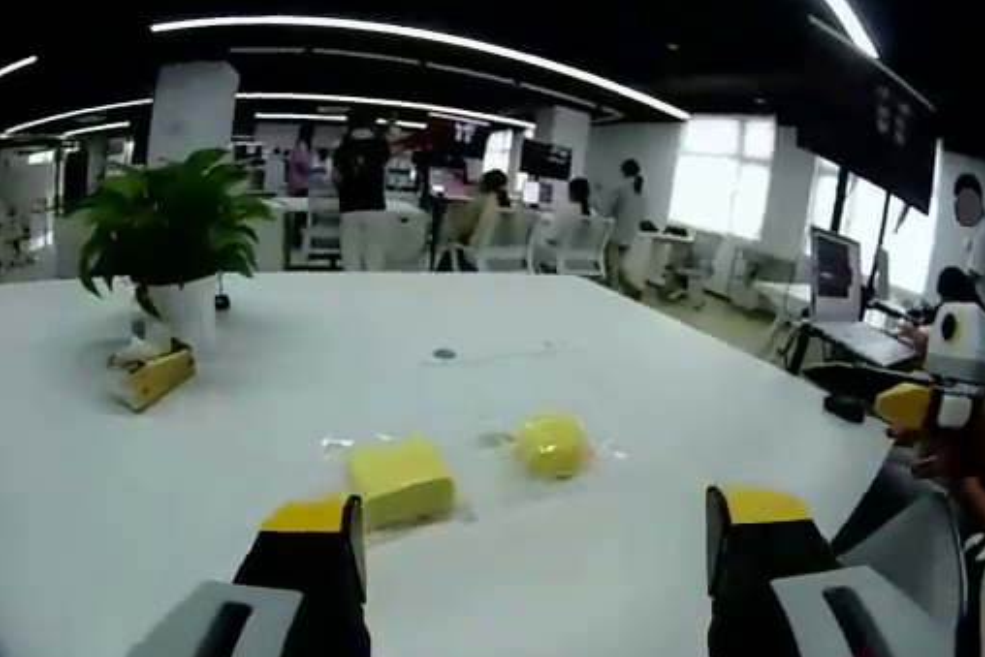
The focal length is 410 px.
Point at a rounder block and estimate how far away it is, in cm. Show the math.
Position in the image: (553, 442)
Edge pixels: (512, 446), (588, 446)
Apparent size = 588 - 512 = 76 px
Actual size ≈ 8.5 cm
Depth = focal length × actual size / apparent size = 410 × 8.5 / 76 = 45.9 cm
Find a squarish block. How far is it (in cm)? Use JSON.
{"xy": [402, 477], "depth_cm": 32.9}
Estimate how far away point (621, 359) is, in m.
0.78
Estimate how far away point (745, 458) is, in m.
0.48
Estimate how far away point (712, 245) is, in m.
4.78
